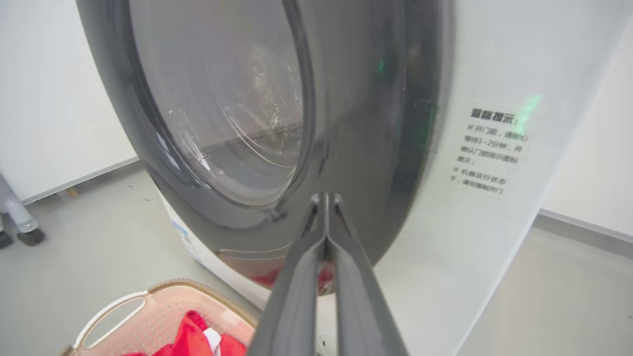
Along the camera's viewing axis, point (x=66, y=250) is 71 cm out.
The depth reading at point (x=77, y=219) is 86 cm.
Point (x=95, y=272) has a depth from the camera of 63 cm.
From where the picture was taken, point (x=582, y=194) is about 60 cm away.
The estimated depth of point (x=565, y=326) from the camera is 44 cm.
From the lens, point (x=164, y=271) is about 63 cm away.
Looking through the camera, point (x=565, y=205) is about 64 cm away.
